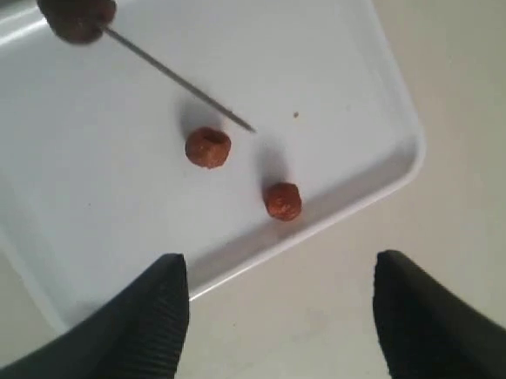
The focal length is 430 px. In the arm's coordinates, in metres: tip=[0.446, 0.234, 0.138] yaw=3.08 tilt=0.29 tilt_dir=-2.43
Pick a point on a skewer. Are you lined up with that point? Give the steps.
Skewer: at (109, 30)
Going straight down, the gripper lands at: (224, 177)
Offset right in the image ≈ -0.065 m
Offset up in the image ≈ 0.085 m
Image right, in the arm's axes = (cos(yaw), sin(yaw)) = (cos(3.08), sin(3.08)) = (-0.998, 0.062)
Image up, in the arm's axes = (-sin(yaw), cos(yaw)) = (-0.062, -0.998)
Move = offset right × image right + offset up × image up = -0.065 × (-0.998, 0.062) + 0.085 × (-0.062, -0.998) = (0.060, -0.089) m
Target = tip + move = (0.446, 0.234) + (0.060, -0.089) = (0.506, 0.145) m
Distance to move = √(0.060² + (-0.089)²) = 0.107 m
Lined up (within 0.02 m)? 0.107 ≥ 0.02, so no
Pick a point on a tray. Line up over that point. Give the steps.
Tray: at (103, 194)
Going straight down, the gripper lands at: (224, 177)
Offset right in the image ≈ -0.072 m
Offset up in the image ≈ -0.008 m
Image right, in the arm's axes = (cos(yaw), sin(yaw)) = (cos(3.08), sin(3.08)) = (-0.998, 0.062)
Image up, in the arm's axes = (-sin(yaw), cos(yaw)) = (-0.062, -0.998)
Move = offset right × image right + offset up × image up = -0.072 × (-0.998, 0.062) + (-0.008) × (-0.062, -0.998) = (0.072, 0.004) m
Target = tip + move = (0.446, 0.234) + (0.072, 0.004) = (0.518, 0.238) m
Distance to move = √(0.072² + 0.004²) = 0.072 m
Already lined up (within 0.02 m)? 0.072 ≥ 0.02, so no
